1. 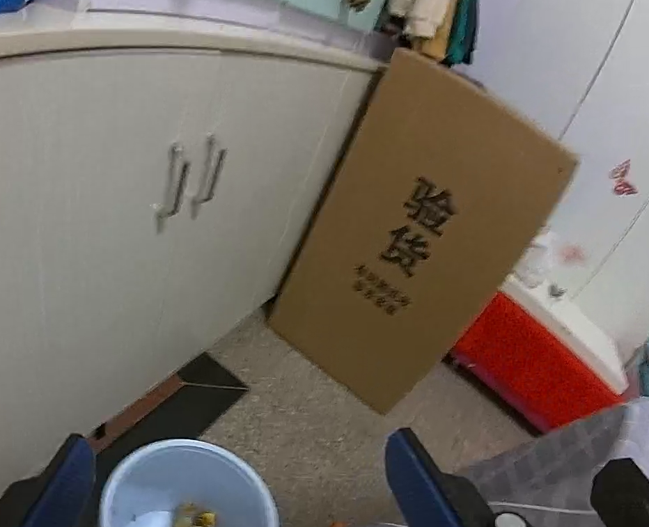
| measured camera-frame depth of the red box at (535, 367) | 1259 mm. |
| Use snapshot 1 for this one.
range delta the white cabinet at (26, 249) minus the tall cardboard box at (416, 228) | -593 mm. |
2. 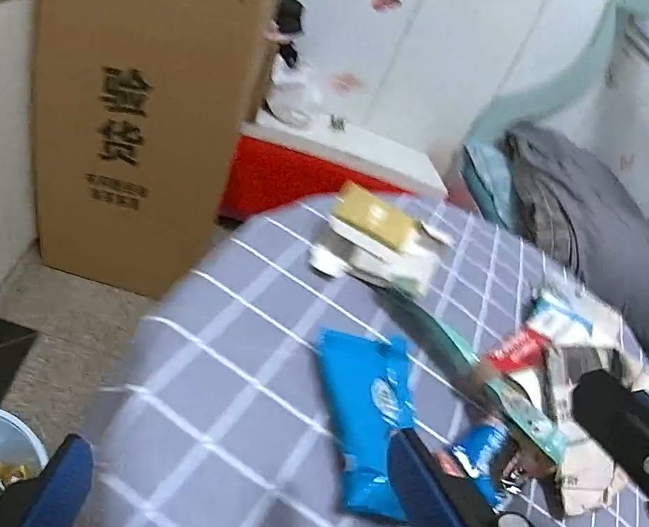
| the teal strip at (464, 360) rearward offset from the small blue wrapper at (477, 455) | 62 mm. |
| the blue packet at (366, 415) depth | 184 mm. |
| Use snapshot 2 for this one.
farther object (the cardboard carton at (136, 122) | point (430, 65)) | Point (430, 65). |
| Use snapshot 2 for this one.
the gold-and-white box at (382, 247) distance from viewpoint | 266 mm. |
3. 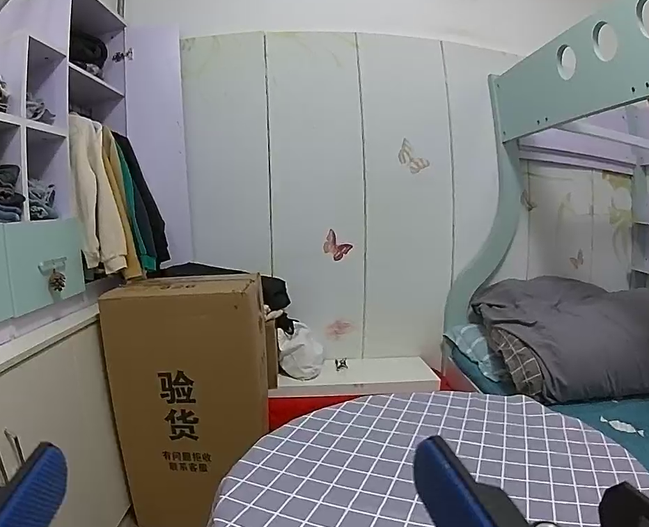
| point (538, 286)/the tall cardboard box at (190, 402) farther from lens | Point (538, 286). |
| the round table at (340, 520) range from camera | 385 mm. |
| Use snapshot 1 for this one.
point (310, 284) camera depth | 1099 mm. |
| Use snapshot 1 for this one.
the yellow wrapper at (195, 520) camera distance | 642 mm. |
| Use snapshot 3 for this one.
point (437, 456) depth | 99 mm. |
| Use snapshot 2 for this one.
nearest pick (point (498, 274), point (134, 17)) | Point (498, 274). |
